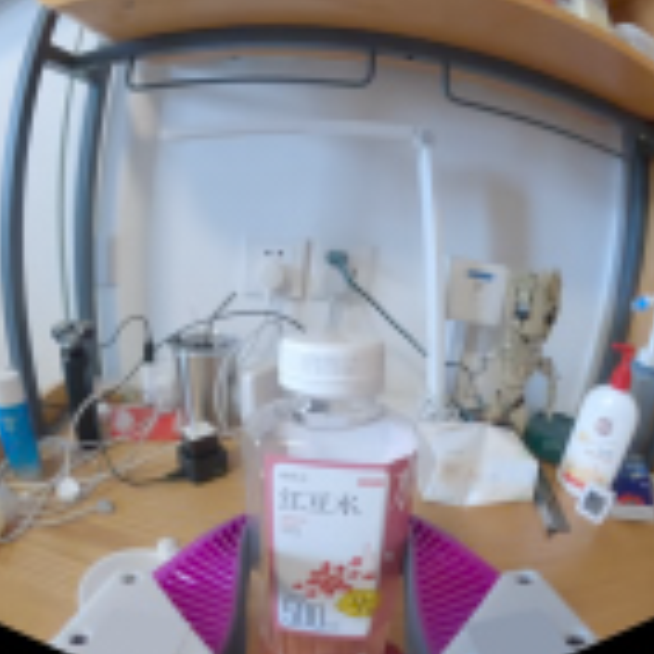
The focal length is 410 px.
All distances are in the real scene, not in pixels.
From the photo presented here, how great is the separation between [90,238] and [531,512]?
677 mm

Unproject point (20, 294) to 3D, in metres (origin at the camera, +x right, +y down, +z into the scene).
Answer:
(-0.342, -0.044, 0.358)

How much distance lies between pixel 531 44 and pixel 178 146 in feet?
1.538

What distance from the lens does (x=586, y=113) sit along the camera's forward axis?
0.476 m

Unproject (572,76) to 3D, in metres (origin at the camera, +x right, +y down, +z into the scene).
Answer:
(0.291, -0.305, 0.340)

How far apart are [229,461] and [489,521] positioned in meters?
0.294

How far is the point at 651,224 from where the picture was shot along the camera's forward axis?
0.471 metres

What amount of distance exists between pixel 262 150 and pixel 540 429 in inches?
21.27

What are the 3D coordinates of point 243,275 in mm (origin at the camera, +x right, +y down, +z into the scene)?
(-115, -72, 551)

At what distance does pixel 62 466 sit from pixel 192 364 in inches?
7.89

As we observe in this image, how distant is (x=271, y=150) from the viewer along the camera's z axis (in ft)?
1.673

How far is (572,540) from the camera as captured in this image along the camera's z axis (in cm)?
32.7

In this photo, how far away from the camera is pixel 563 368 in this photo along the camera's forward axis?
1.951 feet

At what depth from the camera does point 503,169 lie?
0.518 meters

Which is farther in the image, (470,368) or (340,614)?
(470,368)

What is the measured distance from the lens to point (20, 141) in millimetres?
304

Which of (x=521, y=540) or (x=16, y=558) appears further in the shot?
(x=521, y=540)

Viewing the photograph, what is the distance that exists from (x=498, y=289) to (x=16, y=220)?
600mm

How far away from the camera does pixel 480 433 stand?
40.6 centimetres

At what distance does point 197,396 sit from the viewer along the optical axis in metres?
0.450

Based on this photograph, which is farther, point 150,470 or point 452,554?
point 150,470

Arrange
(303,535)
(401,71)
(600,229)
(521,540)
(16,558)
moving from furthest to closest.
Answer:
(600,229), (401,71), (521,540), (16,558), (303,535)

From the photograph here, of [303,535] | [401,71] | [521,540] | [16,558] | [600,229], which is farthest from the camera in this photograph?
[600,229]
